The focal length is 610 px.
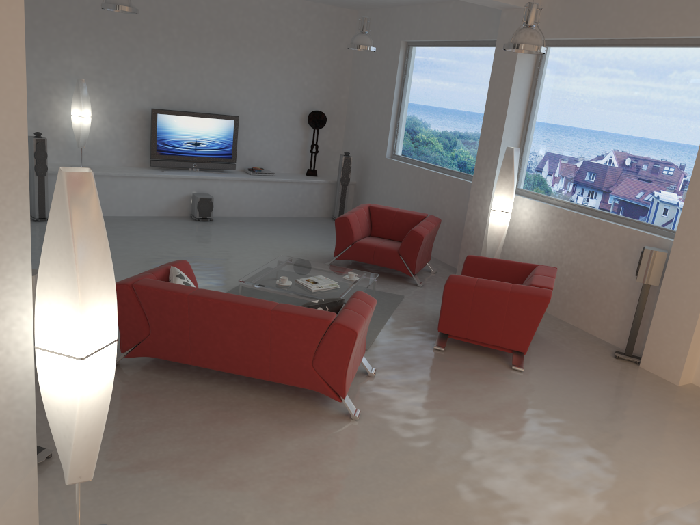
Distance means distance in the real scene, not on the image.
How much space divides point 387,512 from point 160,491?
1236 mm

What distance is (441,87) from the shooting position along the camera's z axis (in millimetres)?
8721

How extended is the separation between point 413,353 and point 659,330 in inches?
90.0

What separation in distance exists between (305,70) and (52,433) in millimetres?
8701

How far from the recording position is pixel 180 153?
949 centimetres

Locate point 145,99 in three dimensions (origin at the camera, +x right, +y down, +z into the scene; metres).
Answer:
(-3.12, -2.48, 9.23)

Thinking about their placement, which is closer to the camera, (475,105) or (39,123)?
(475,105)

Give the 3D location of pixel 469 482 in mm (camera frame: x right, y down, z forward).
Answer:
(725, 1335, 3683)

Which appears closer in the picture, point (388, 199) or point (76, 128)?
point (76, 128)

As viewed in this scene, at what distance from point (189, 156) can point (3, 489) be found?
7.36 m

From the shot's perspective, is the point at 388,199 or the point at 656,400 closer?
the point at 656,400

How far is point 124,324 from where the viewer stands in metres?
4.34

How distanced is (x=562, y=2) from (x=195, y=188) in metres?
5.73

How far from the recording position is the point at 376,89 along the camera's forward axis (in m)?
10.0

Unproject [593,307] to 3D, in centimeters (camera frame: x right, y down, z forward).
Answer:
(258, 47, 643)

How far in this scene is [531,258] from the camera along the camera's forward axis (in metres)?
7.17

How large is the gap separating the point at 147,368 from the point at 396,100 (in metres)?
6.47

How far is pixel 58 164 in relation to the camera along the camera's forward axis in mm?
8848

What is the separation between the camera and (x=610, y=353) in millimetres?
5989

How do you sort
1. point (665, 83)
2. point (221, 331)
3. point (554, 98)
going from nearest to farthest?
point (221, 331) < point (665, 83) < point (554, 98)

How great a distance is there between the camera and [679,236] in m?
5.37

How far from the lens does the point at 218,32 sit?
946 centimetres

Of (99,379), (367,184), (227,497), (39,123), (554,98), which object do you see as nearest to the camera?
(99,379)
